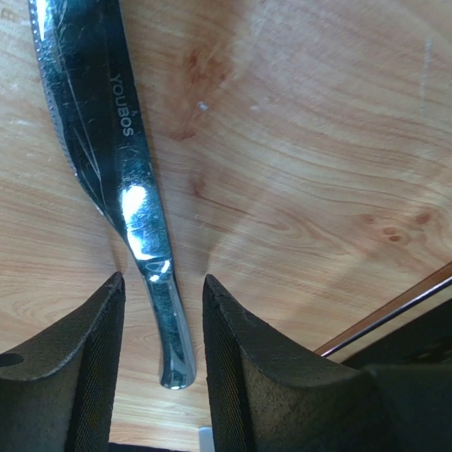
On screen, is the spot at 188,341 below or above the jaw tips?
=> Below
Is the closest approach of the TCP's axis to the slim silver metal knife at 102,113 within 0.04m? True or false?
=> False
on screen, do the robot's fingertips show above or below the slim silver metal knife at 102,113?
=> Below
